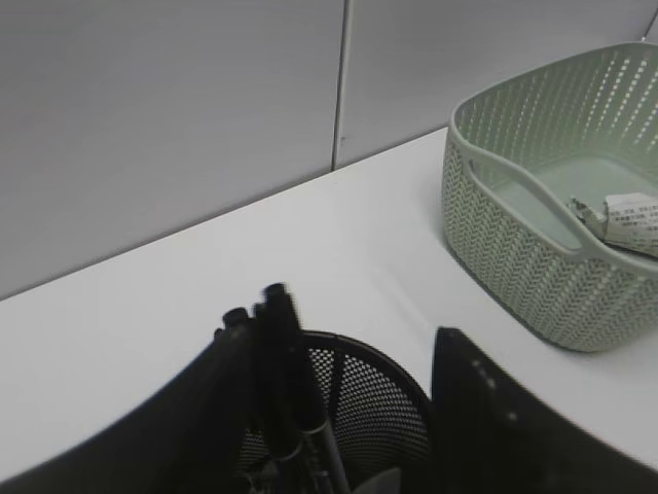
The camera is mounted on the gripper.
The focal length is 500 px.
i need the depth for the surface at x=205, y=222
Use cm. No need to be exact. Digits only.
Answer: 34
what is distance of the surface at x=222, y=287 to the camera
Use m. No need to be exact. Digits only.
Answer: 0.30
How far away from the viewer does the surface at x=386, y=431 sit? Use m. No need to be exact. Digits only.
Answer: 0.17
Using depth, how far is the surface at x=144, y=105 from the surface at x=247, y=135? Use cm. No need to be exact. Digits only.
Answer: 7
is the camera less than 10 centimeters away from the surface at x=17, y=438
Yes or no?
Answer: No
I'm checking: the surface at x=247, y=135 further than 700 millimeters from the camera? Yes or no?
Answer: No
